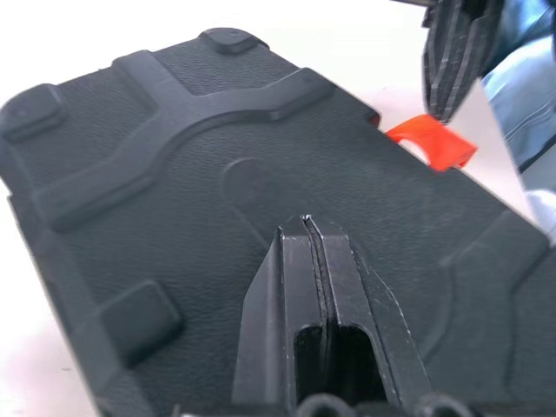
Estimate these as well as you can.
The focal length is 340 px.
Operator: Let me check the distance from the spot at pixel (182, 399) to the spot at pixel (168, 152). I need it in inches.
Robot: Roughly 3.0 in.
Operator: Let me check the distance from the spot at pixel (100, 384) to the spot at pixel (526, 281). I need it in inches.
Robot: Roughly 4.6 in.
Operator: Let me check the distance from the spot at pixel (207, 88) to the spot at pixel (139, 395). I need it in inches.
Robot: Roughly 4.3 in.
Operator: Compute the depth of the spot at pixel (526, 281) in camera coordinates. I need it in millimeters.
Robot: Close to 99 mm.
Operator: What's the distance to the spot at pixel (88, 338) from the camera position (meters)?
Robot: 0.086 m.
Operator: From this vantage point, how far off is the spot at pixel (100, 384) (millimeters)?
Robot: It's 80 mm away.
